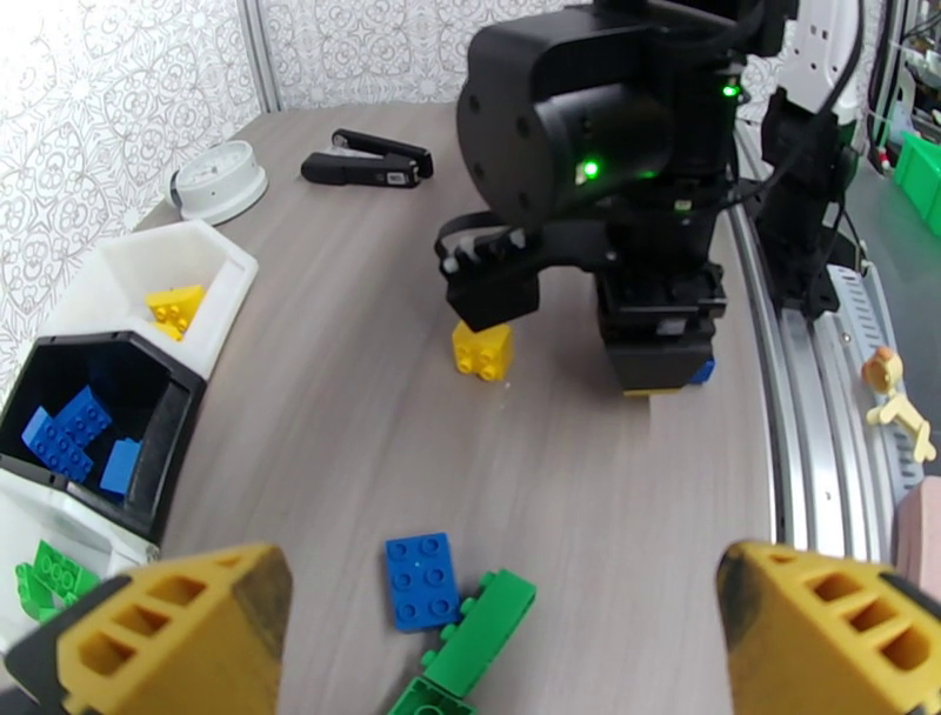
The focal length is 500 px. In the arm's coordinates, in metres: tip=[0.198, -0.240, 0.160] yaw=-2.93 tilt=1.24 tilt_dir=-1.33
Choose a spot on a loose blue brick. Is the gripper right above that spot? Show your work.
Loose blue brick: pixel (422, 580)
Where the gripper would land: (517, 657)
Gap right in the image ≈ -0.044 m
Gap up in the image ≈ 0.037 m
Image right, in the arm's axes = (cos(yaw), sin(yaw)) = (cos(-2.93), sin(-2.93)) = (-0.978, -0.210)
Image up, in the arm's axes = (-sin(yaw), cos(yaw)) = (0.210, -0.978)
Move = gap right × image right + gap up × image up = -0.044 × (-0.978, -0.210) + 0.037 × (0.210, -0.978) = (0.051, -0.027) m
Goal = tip + move = (0.198, -0.240) + (0.051, -0.027) = (0.249, -0.267) m
Distance to move = √(0.051² + (-0.027)²) = 0.058 m
Lined up (within 0.02 m)? 0.058 ≥ 0.02, so no
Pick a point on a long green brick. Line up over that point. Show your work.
Long green brick: pixel (482, 623)
Where the gripper would land: (517, 657)
Gap right in the image ≈ -0.015 m
Gap up in the image ≈ 0.013 m
Image right, in the arm's axes = (cos(yaw), sin(yaw)) = (cos(-2.93), sin(-2.93)) = (-0.978, -0.210)
Image up, in the arm's axes = (-sin(yaw), cos(yaw)) = (0.210, -0.978)
Move = gap right × image right + gap up × image up = -0.015 × (-0.978, -0.210) + 0.013 × (0.210, -0.978) = (0.017, -0.010) m
Goal = tip + move = (0.198, -0.240) + (0.017, -0.010) = (0.215, -0.250) m
Distance to move = √(0.017² + (-0.010)²) = 0.01972 m
Lined up to begin with (within 0.02 m)? 0.01972 < 0.02, so yes
